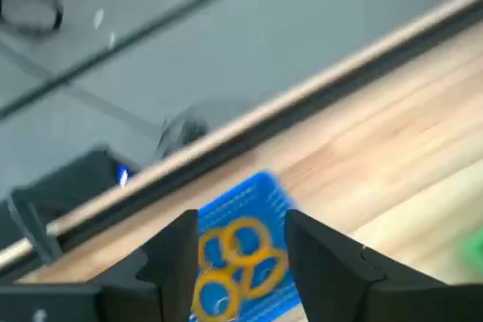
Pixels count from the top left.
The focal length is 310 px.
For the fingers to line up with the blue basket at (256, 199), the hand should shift 2.9cm to the right.
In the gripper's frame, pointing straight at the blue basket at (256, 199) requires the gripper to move down.
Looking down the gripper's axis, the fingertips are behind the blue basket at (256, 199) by 17.6cm.
